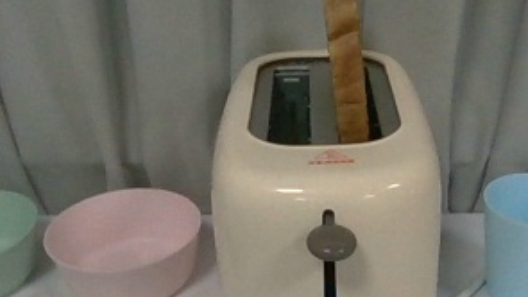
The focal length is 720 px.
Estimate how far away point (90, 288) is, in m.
0.514
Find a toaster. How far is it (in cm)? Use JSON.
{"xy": [328, 224], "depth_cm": 35.8}
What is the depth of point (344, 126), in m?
0.428
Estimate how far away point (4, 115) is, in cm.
58.3
